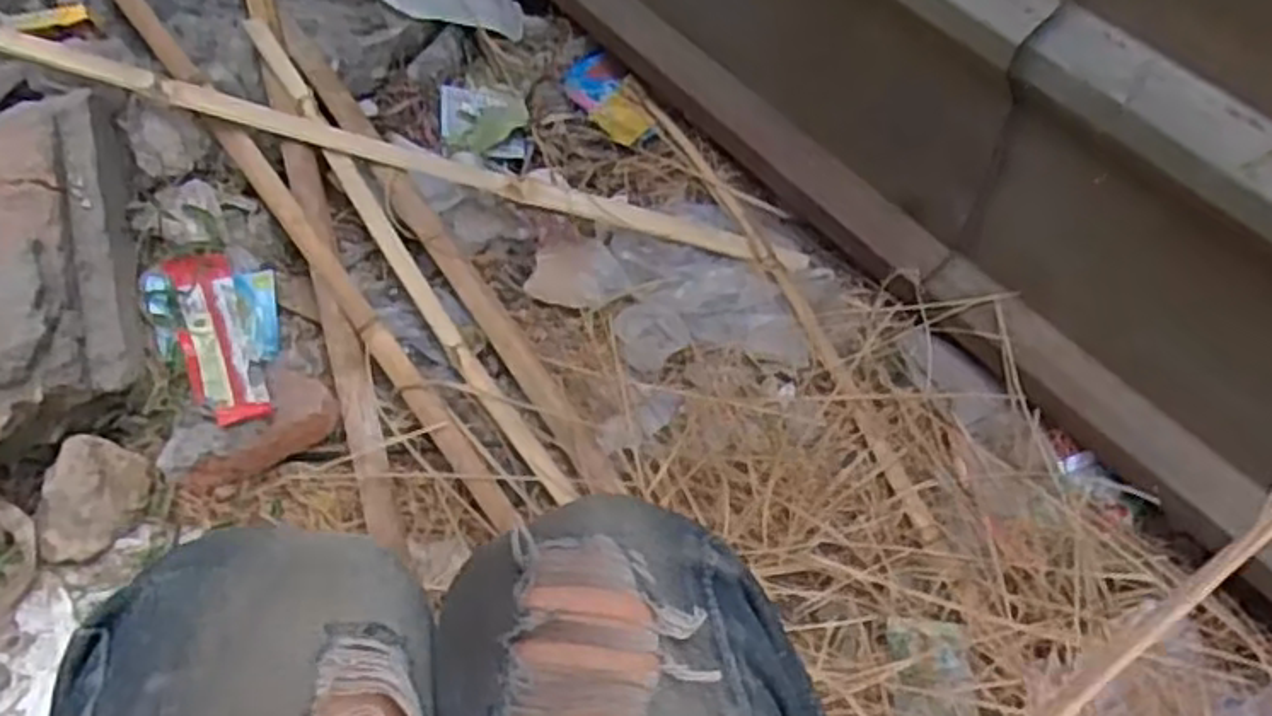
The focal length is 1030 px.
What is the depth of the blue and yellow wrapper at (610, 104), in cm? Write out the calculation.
Opposite edges: (573, 62), (649, 139)
Real size ≈ 12.3 cm
Apparent size = √((649 - 573)² + (139 - 62)²) = 108 px
Depth = focal length · real size / apparent size = 1030 · 12.3 / 108 = 117.3 cm
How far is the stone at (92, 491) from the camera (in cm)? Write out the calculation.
Opposite edges: (85, 434), (85, 561)
Real size ≈ 10.0 cm
Apparent size = 561 - 434 = 127 px
Depth = focal length · real size / apparent size = 1030 · 10.0 / 127 = 81.1 cm
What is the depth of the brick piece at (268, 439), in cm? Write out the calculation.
Opposite edges: (178, 483), (326, 385)
Real size ≈ 14.9 cm
Apparent size = √((326 - 178)² + (483 - 385)²) = 178 px
Depth = focal length · real size / apparent size = 1030 · 14.9 / 178 = 86.2 cm
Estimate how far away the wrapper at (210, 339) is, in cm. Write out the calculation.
Opposite edges: (216, 251), (217, 424)
Real size ≈ 15.2 cm
Apparent size = √((217 - 216)² + (424 - 251)²) = 173 px
Depth = focal length · real size / apparent size = 1030 · 15.2 / 173 = 90.5 cm
